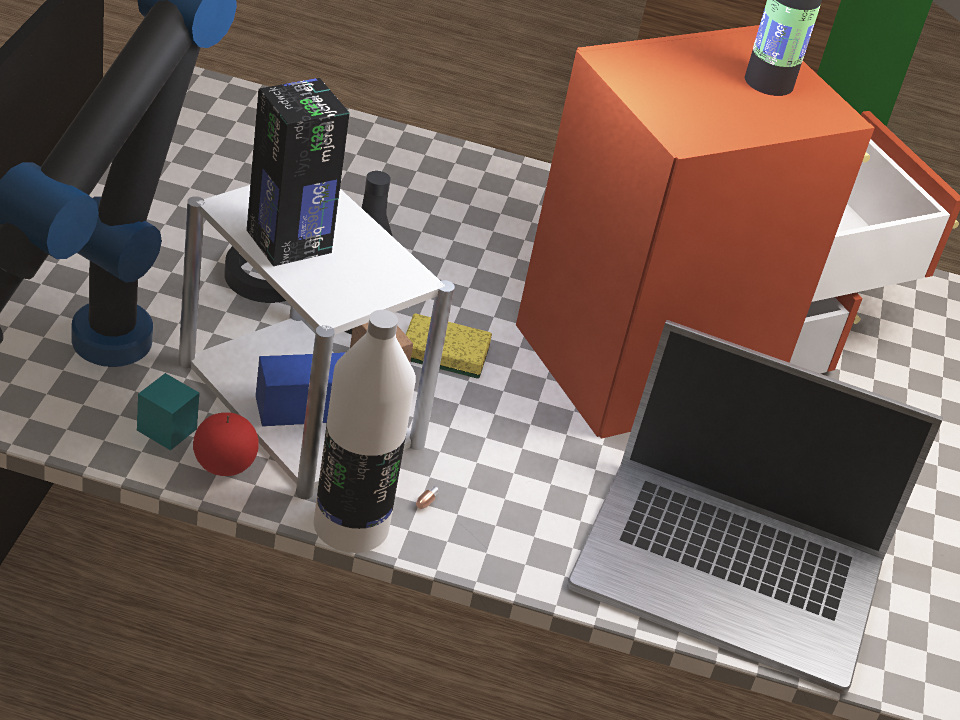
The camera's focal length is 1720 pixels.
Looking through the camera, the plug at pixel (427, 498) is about 2.02 metres away.
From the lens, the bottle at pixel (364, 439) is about 1.84 metres away.
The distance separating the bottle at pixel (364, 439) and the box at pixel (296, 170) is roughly 0.30 metres.
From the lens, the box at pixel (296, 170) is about 1.85 metres away.
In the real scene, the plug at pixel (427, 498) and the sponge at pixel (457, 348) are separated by 0.27 metres, point to point.
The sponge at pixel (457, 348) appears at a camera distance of 2.22 metres.
